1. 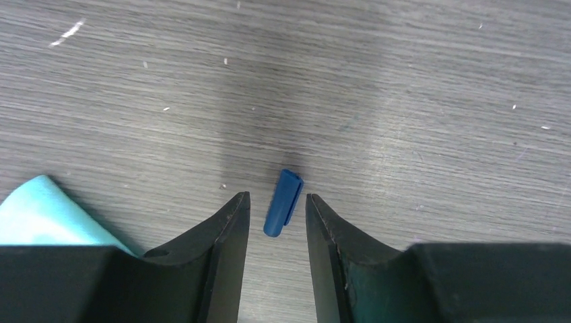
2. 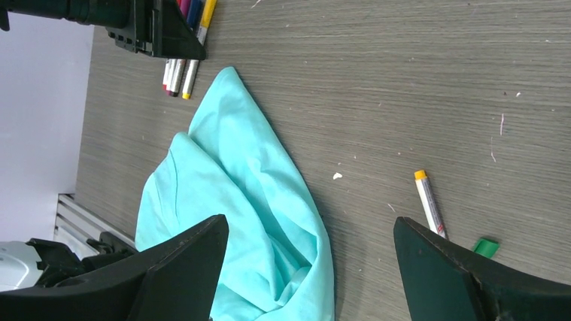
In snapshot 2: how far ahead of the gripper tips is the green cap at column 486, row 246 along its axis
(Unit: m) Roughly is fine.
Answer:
0.04 m
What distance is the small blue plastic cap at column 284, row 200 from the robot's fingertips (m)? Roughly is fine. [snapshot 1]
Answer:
0.02 m
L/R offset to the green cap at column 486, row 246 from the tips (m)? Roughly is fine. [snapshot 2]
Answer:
right 0.14 m
